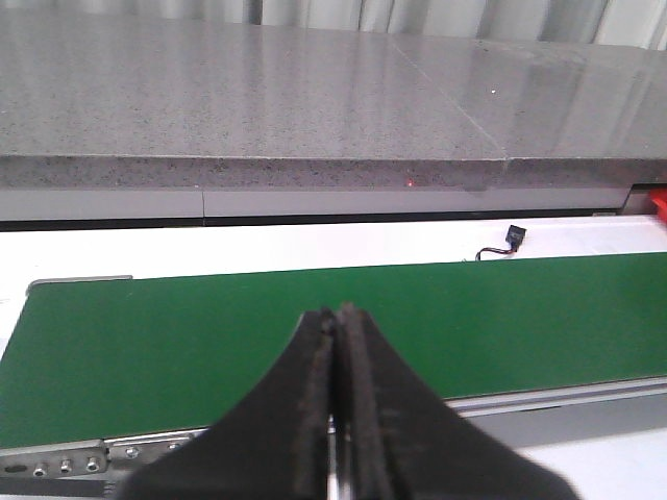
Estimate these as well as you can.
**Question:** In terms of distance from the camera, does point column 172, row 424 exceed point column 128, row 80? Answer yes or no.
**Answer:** no

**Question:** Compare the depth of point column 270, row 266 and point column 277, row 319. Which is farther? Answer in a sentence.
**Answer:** Measured from the camera, the farther of point column 270, row 266 and point column 277, row 319 is point column 270, row 266.

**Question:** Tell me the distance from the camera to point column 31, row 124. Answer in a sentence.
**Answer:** The distance from the camera to point column 31, row 124 is 59.1cm.

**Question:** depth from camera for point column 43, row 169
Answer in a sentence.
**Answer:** From where the picture was taken, point column 43, row 169 is about 54.6cm away.

